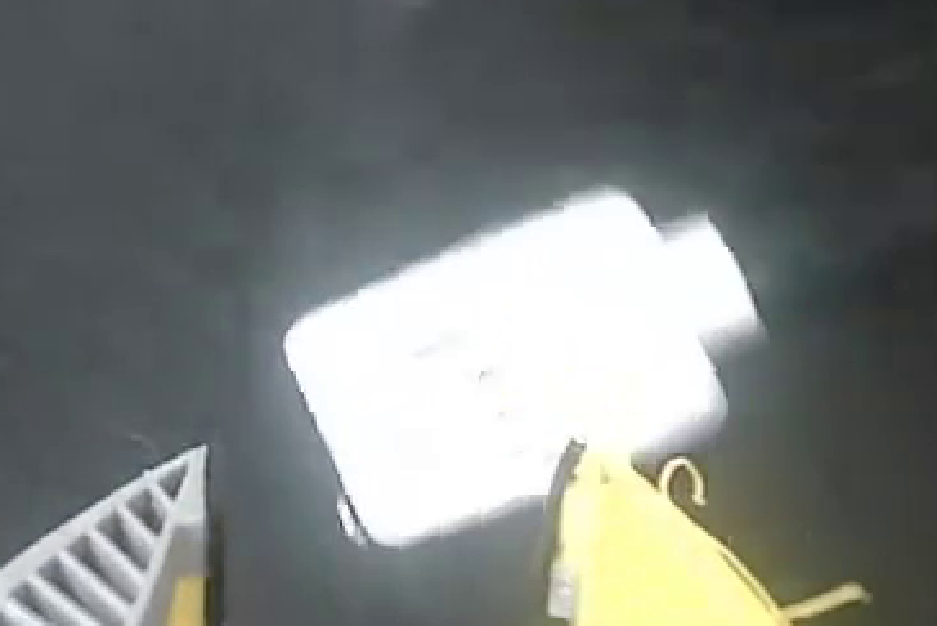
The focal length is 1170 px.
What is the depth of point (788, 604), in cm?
15.4
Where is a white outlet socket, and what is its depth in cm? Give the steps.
Location: (513, 387)
Edges: (322, 437), (743, 276)
Apparent size = sqrt((743 - 322)^2 + (437 - 276)^2) = 451 px
Physical size: about 6.1 cm
Distance from the camera = focal length * physical size / apparent size = 1170 * 6.1 / 451 = 15.8 cm
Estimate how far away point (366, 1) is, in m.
0.154
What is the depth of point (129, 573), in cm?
10.5
